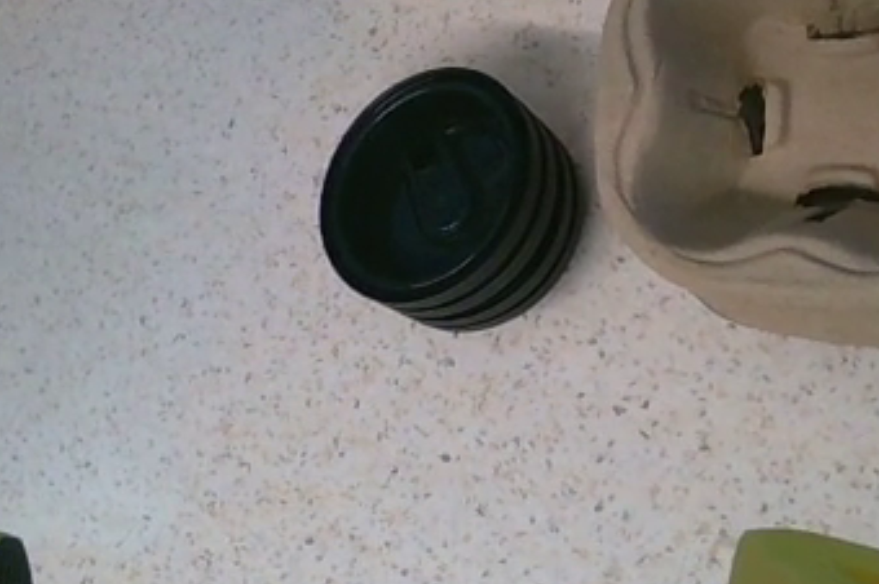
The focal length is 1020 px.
> When a scanner sweeps this picture from top to bottom, does it reach the brown pulp cup carrier earlier than the black lid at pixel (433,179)?
yes
> Does the brown pulp cup carrier come before or after the image centre in a left-to-right scan?
after
> After mirroring the image left-to-right, which would appear higher, the black lid or the brown pulp cup carrier?
the brown pulp cup carrier
> To retreat from the brown pulp cup carrier, should a gripper at the image's centre head left or right in the picture?
left
